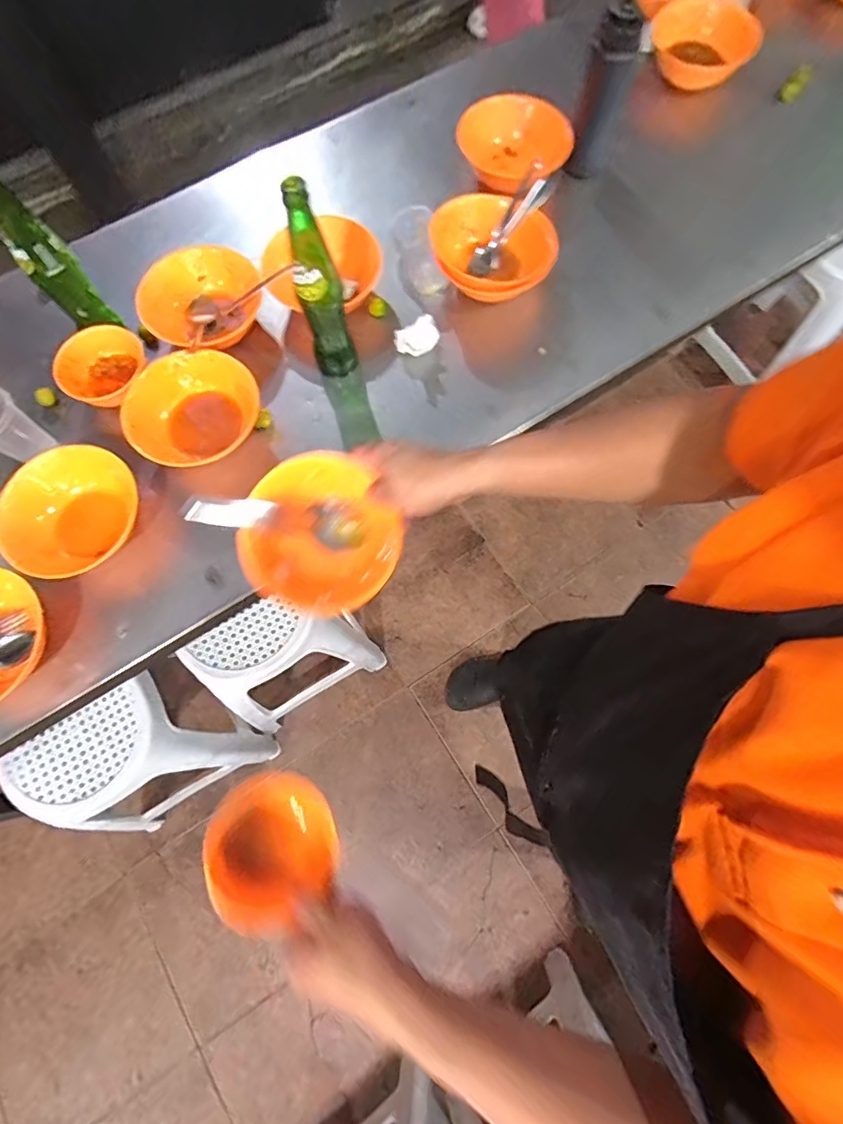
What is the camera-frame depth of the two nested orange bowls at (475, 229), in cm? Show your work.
Opposite edges: (429, 242), (559, 242)
True size across the view ≈ 17.3 cm
Size in pixels = 559 - 429 = 130 px
Focal length ≈ 510 px
Distance = focal length × true size / size in pixels = 510 × 17.3 / 130 = 67.9 cm
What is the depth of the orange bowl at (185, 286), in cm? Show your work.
Opposite edges: (134, 299), (260, 299)
True size across the view ≈ 16.9 cm
Size in pixels = 260 - 134 = 126 px
Distance = focal length × true size / size in pixels = 510 × 16.9 / 126 = 68.4 cm
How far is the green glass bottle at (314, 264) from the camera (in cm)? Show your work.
Opposite edges: (286, 178), (345, 375)
True size across the view ≈ 23.2 cm
Size in pixels = √((345 - 286)² + (375 - 178)²) = 206 px
Distance = focal length × true size / size in pixels = 510 × 23.2 / 206 = 57.4 cm
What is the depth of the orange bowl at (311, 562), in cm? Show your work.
Opposite edges: (235, 534), (405, 534)
True size across the view ≈ 17.6 cm
Size in pixels = 405 - 235 = 170 px
Distance = focal length × true size / size in pixels = 510 × 17.6 / 170 = 52.8 cm
